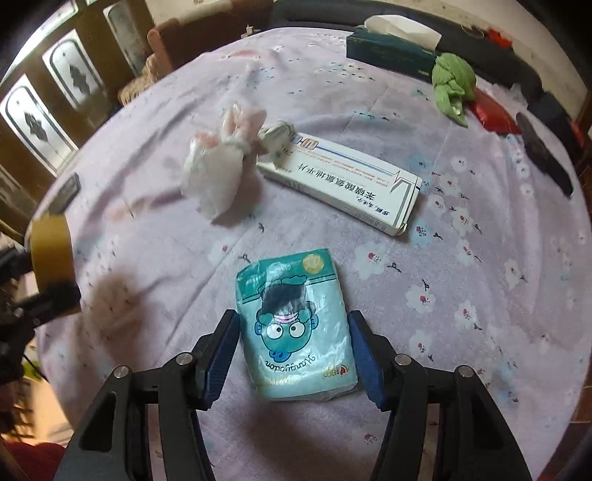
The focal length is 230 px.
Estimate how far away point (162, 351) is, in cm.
12.5
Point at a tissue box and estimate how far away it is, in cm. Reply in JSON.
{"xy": [295, 329], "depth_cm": 10.0}
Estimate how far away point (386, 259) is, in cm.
13.5
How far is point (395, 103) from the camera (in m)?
0.199
